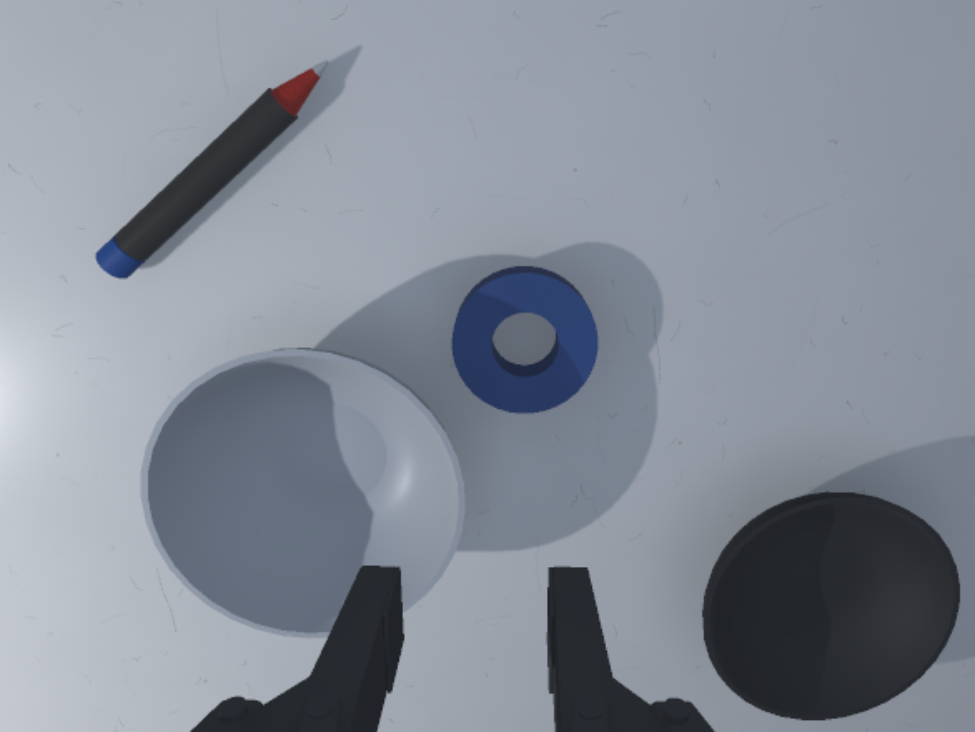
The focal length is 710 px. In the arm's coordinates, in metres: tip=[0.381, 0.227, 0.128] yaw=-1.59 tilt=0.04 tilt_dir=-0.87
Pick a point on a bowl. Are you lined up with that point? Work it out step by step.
Bowl: pixel (300, 488)
Where the gripper would land: (489, 371)
Gap right in the image ~ -0.099 m
Gap up in the image ~ -0.070 m
Image right, in the arm's axes = (cos(yaw), sin(yaw)) = (cos(-1.59), sin(-1.59)) = (-0.019, -1.000)
Image up, in the arm's axes = (-sin(yaw), cos(yaw)) = (1.000, -0.019)
Move = gap right * image right + gap up * image up = -0.099 * (-0.019, -1.000) + (-0.070) * (1.000, -0.019) = (-0.068, 0.100) m
Target = tip + move = (0.381, 0.227) + (-0.068, 0.100) = (0.313, 0.327) m
Distance to move = sqrt((-0.068)**2 + 0.100**2) = 0.121 m
Lined up (within 0.02 m)? 0.121 >= 0.02, so no
